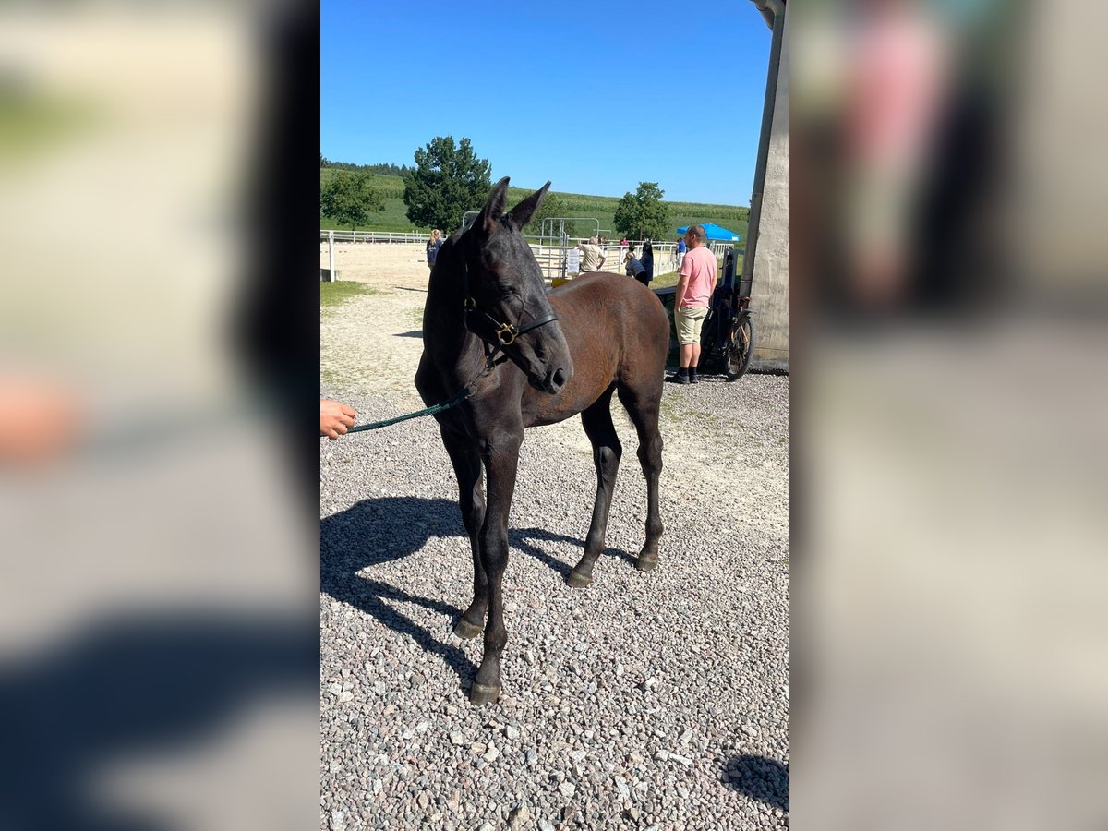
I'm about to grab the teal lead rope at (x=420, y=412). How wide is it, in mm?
approximately 19 millimetres

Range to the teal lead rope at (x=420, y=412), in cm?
approximately 235.0 centimetres

